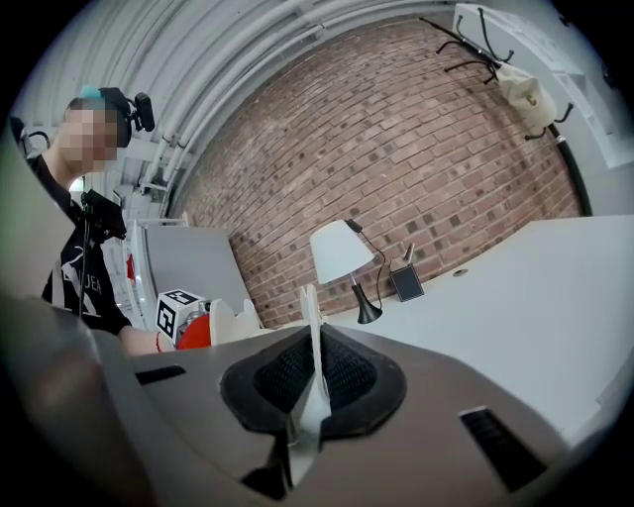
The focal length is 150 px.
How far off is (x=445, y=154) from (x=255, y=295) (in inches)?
51.94

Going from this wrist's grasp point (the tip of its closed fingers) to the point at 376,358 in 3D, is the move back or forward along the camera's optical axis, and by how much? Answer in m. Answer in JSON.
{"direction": "back", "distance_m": 0.051}

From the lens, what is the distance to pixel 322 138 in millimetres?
670

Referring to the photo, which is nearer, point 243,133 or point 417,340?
point 417,340

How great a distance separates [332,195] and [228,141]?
3.609 ft

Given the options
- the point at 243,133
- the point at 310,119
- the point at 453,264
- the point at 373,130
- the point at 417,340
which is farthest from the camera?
the point at 243,133

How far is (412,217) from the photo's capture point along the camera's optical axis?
1.827 ft

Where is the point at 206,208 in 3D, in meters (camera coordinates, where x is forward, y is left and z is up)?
(1.132, 1.010, 0.399)

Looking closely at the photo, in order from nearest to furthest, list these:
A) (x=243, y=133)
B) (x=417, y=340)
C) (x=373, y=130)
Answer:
(x=417, y=340), (x=373, y=130), (x=243, y=133)

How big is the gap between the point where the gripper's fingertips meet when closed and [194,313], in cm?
24.0

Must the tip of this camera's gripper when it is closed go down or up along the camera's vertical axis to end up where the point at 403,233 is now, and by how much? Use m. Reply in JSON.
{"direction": "up", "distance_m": 0.135}

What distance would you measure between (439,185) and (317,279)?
712 mm

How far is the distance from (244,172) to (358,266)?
991 mm

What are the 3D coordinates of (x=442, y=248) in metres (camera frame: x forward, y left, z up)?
(0.518, -0.512, 0.019)

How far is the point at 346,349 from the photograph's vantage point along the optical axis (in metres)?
0.070

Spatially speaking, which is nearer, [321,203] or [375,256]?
[375,256]

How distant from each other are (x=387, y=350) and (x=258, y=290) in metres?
1.005

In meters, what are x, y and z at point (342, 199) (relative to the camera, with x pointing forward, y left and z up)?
(0.668, -0.109, 0.248)

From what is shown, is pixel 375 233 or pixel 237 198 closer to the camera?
pixel 375 233

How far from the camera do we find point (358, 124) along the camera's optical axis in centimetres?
59.2

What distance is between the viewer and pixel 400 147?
21.06 inches

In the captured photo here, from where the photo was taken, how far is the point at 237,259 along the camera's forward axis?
0.999 metres

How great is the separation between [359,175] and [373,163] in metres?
0.087

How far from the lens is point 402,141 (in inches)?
20.75

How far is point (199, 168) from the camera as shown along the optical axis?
3.877 ft

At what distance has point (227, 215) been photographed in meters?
1.006

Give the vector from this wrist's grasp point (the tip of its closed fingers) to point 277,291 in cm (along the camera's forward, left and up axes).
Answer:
(76.4, 24.1, -18.3)
